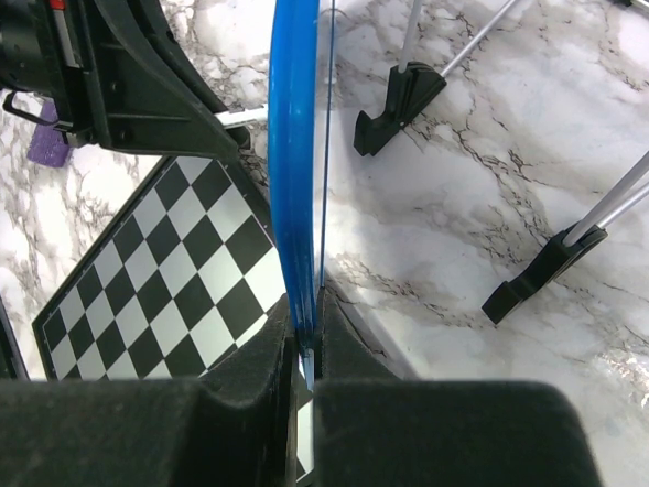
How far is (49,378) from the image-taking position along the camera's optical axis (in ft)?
1.471

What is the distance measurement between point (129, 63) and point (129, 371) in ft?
0.873

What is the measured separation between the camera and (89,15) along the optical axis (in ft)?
0.751

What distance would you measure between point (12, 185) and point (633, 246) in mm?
713

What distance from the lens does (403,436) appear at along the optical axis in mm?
31

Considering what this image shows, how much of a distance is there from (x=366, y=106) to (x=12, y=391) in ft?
1.066

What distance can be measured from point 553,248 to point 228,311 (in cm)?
23.2

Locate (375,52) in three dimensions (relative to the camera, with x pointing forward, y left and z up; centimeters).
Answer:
(33.5, -3.9, 14.8)

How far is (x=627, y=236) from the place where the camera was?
0.767ft

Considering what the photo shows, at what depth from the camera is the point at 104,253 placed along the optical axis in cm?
43.4

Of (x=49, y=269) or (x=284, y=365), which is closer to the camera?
(x=284, y=365)

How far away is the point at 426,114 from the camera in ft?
1.000

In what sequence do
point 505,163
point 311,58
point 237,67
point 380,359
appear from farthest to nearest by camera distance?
point 237,67, point 380,359, point 505,163, point 311,58

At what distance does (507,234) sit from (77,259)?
1.498ft

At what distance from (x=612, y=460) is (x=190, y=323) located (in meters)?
0.299

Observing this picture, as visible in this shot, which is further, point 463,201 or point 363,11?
point 363,11

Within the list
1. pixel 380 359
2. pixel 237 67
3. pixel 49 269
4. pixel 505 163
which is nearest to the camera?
pixel 505 163

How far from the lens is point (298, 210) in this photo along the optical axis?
7.8cm

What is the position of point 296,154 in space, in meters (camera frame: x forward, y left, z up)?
(0.073, 0.005, 0.015)

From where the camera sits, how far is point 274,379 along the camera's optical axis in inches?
3.08

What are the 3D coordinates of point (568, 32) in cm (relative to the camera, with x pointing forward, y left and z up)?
(26.6, -15.2, 13.1)

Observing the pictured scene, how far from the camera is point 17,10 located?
24.9 centimetres

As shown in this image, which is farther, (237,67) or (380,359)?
(237,67)
